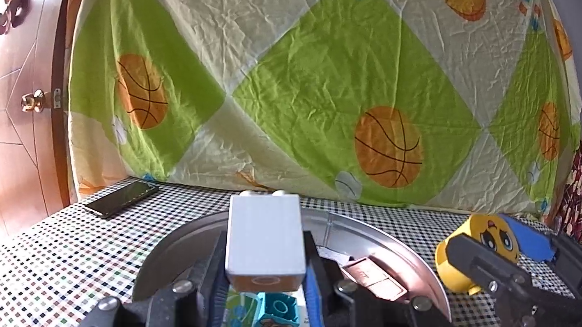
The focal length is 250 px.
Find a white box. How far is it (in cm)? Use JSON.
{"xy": [266, 258], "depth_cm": 9.5}
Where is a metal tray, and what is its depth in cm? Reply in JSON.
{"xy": [343, 234], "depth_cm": 30.1}
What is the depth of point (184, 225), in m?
0.247
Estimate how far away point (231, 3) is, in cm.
39.0
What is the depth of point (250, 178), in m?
0.517
